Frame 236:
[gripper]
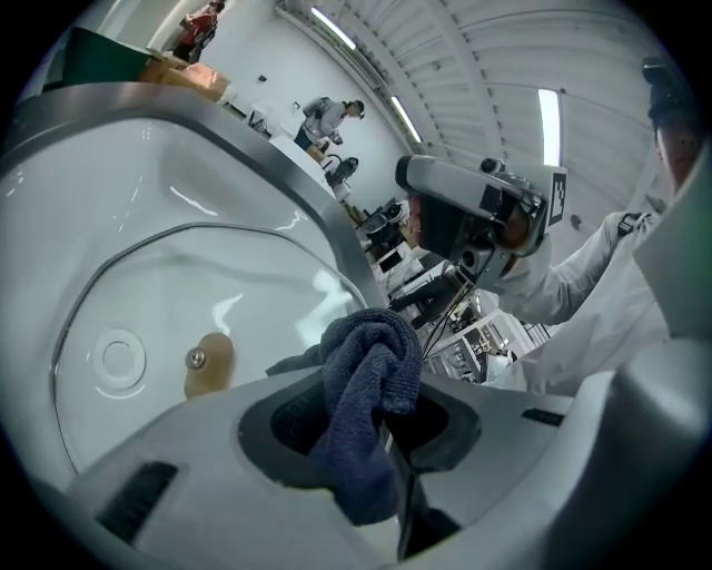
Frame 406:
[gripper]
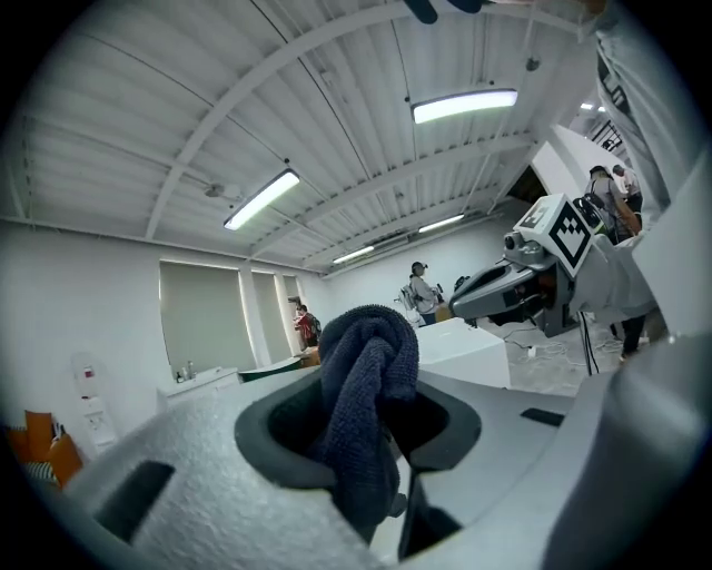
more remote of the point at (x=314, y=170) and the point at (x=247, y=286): the point at (x=247, y=286)
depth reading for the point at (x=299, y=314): 4.22 metres
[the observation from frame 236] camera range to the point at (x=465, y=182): 0.10 metres
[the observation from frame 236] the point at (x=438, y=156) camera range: 3.18 metres
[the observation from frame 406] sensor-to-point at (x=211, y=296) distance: 2.36 metres
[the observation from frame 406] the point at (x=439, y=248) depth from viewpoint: 4.38 metres
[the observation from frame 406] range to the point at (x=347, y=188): 2.32 metres
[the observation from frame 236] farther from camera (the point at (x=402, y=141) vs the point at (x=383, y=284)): the point at (x=402, y=141)
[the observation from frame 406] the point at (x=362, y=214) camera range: 3.13 metres
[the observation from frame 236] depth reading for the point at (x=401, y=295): 2.85 metres
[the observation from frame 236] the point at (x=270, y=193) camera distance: 0.21 metres
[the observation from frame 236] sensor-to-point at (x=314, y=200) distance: 0.27 metres
